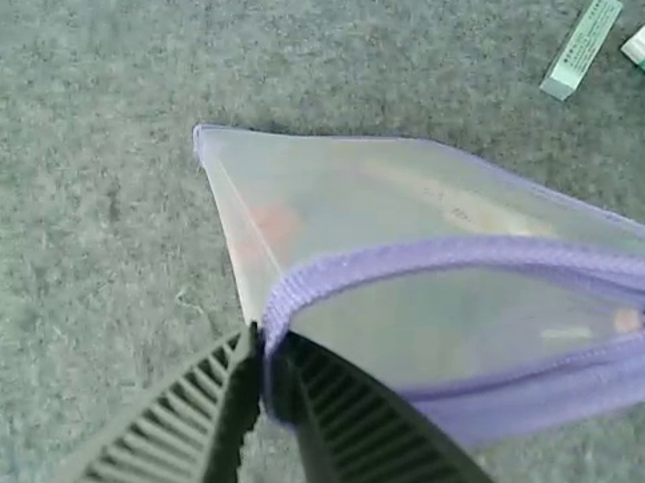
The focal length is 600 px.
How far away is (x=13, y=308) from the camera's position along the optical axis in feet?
0.988

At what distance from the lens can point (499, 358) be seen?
0.279 meters

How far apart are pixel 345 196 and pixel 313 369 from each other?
18.9cm

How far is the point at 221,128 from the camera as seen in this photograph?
326 mm

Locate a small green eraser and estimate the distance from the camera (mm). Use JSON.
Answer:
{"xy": [583, 45], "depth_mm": 337}

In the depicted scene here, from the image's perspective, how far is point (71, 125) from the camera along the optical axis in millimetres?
321

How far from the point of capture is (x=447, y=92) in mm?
339

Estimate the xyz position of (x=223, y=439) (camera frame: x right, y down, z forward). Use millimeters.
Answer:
(-16, 32, 96)

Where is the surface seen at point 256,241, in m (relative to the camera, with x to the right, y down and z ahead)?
(-0.033, 0.000, 0.298)

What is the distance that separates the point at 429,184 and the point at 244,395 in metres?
0.208

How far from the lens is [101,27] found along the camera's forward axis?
33.3 centimetres

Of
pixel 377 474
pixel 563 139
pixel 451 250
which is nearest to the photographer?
pixel 377 474

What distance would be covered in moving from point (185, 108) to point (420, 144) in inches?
5.10

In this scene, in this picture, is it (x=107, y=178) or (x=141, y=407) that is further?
(x=107, y=178)

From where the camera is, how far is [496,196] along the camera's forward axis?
304 millimetres

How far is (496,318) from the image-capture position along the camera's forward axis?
0.287 meters

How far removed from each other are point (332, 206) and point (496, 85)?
12.6 centimetres

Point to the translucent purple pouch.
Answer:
[444,268]

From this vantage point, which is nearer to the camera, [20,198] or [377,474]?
[377,474]
